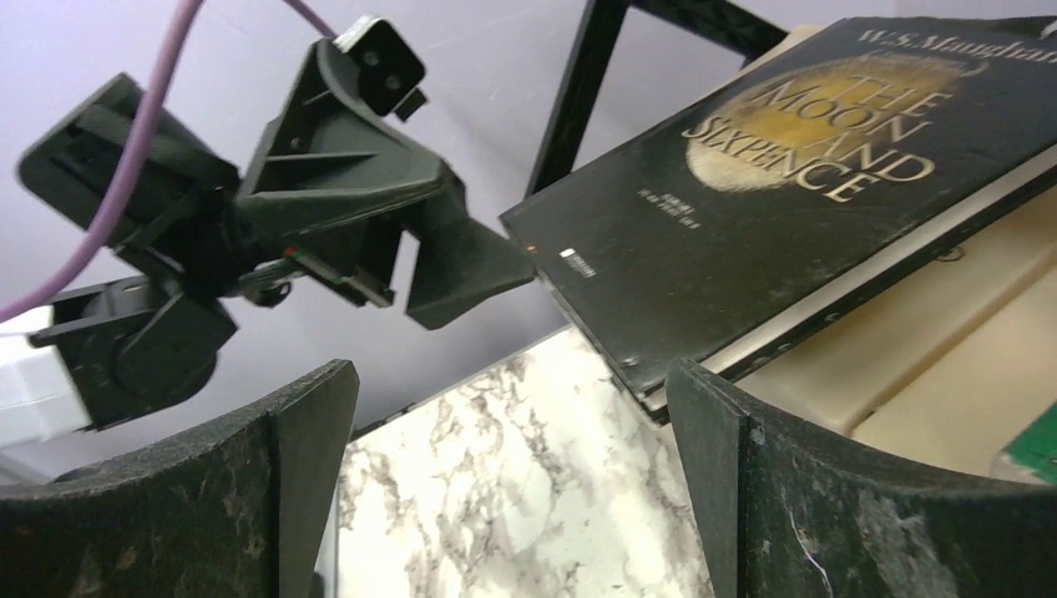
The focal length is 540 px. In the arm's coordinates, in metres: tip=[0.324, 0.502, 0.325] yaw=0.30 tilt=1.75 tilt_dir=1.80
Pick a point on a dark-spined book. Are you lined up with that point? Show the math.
Dark-spined book: at (764, 211)
Going straight down, the gripper lands at: (545, 430)
Error right in the picture ≈ 0.090 m
Error up in the picture ≈ 0.071 m
Picture right, in the arm's axes = (cos(yaw), sin(yaw)) = (cos(0.30), sin(0.30)) = (0.955, 0.296)
Picture up, in the arm's axes = (-sin(yaw), cos(yaw)) = (-0.296, 0.955)
Move = error right × picture right + error up × picture up = 0.090 × (0.955, 0.296) + 0.071 × (-0.296, 0.955) = (0.065, 0.094) m
Target = tip + move = (0.324, 0.502) + (0.065, 0.094) = (0.389, 0.596) m
Length of the move = √(0.065² + 0.094²) = 0.114 m
Lined up (within 0.02 m)? 0.114 ≥ 0.02, so no
